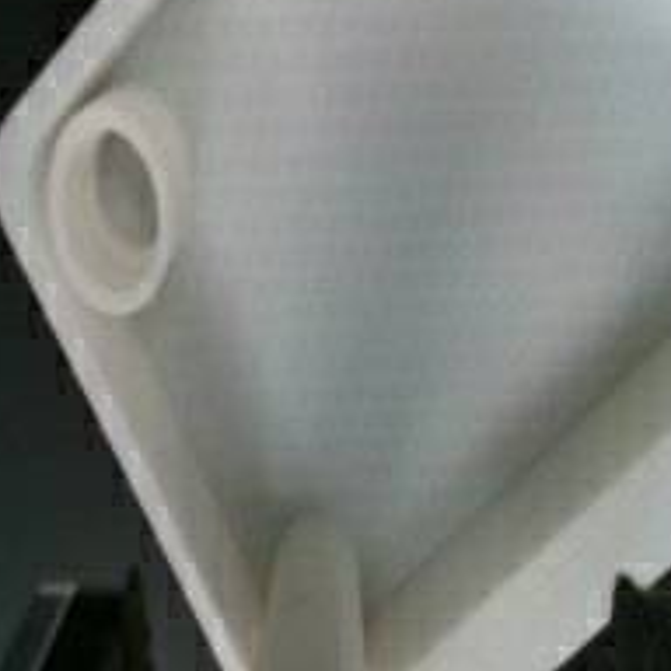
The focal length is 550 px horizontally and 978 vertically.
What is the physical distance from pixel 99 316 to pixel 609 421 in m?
0.17

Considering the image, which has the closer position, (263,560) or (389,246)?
(389,246)

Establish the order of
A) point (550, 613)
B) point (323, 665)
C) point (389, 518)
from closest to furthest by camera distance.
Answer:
point (323, 665), point (550, 613), point (389, 518)

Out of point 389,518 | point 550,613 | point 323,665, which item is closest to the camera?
point 323,665

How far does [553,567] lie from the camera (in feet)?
0.58

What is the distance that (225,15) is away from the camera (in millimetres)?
167

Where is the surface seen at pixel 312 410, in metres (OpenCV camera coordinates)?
(-0.008, 0.015, 0.193)

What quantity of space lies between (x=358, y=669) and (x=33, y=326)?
4.89 inches

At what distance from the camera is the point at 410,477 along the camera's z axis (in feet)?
0.65

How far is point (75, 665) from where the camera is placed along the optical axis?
2.90 inches

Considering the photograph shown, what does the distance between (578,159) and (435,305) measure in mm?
52

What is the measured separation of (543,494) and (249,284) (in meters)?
0.10

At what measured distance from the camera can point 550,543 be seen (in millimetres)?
175

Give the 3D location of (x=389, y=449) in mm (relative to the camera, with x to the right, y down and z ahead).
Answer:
(19, 23, 196)

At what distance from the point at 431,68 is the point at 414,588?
0.10m

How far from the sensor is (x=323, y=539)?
193mm

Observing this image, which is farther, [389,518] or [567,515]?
[389,518]

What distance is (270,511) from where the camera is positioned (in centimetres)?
20.0

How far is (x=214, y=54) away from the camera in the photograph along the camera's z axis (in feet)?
0.55

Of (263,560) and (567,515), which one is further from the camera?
(263,560)

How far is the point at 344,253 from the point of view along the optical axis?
182 millimetres

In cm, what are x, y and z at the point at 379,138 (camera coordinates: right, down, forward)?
(1.4, -3.5, 17.5)
